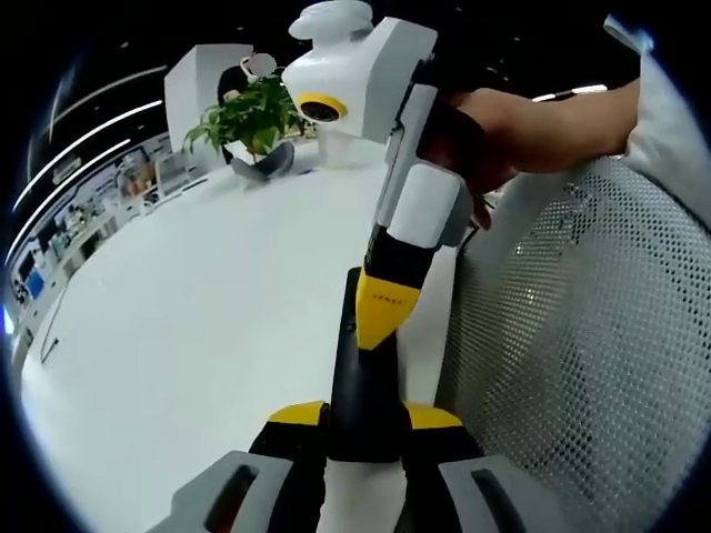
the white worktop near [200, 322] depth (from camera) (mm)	176
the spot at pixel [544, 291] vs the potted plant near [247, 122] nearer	spot at pixel [544, 291]
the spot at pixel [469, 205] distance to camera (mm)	94
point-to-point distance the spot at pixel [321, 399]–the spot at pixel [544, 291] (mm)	146
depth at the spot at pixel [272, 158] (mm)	526
